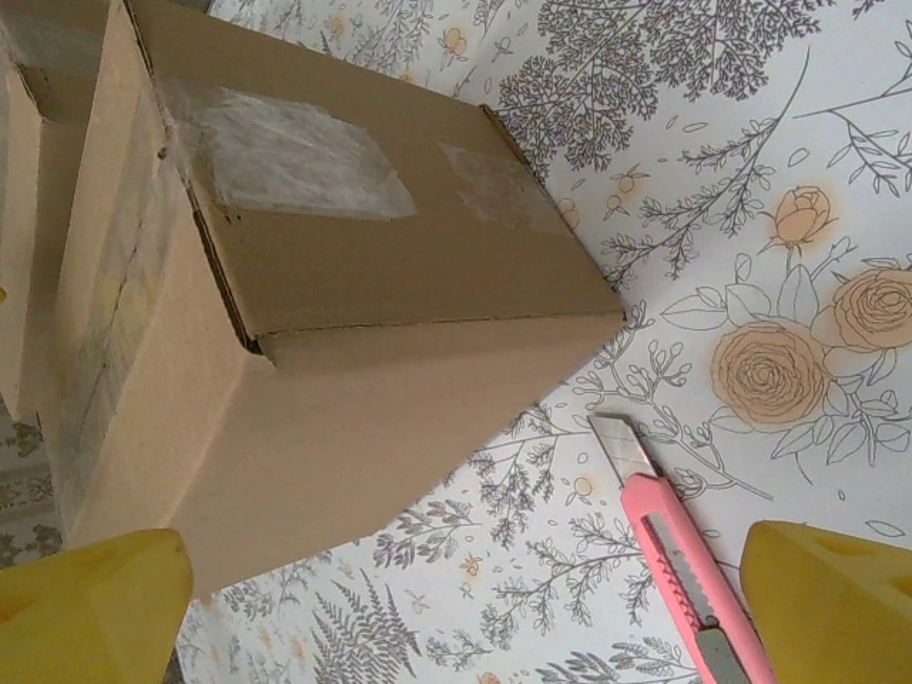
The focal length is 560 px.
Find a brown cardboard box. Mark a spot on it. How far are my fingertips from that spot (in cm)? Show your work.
Where the fingertips would meet: at (467, 553), depth ≈ 9.3 cm
Brown cardboard box: at (324, 281), depth ≈ 13.6 cm
Forward = object depth - fingertip depth = 13.6 - 9.3 = 4.3 cm
Right of the fingertips ≈ -3.4 cm
Down from the fingertips ≈ -5.0 cm
Distance = √(forward² + right² + down²) = √(4.3² + (-3.4)² + (-5.0)²) = 7.4 cm
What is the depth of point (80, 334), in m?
0.218
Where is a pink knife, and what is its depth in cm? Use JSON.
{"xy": [720, 637], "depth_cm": 21.4}
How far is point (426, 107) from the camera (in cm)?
23.6
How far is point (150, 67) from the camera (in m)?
0.146
